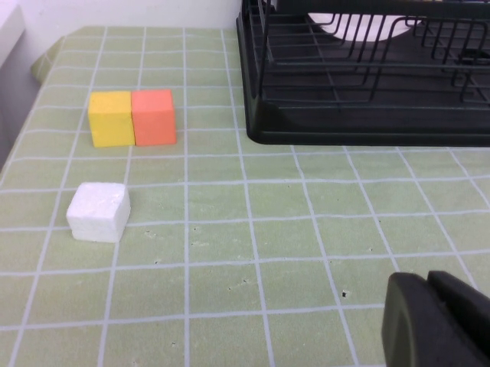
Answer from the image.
One statement says the rack near (412, 88) is right of the image centre; another says it is left. Which should be rejected, the second or the first? the second
If the image were mistakenly rotated 180 degrees, which side of centre would the yellow block near (109, 107) land on, left or right? right
Would a gripper entering from the right border of the photo reach the rack near (412, 88) sooner than one entering from the left border? yes
Suppose the planner flips the frame vertically. Which side, right or left, holds the orange block near (151, 106)? left
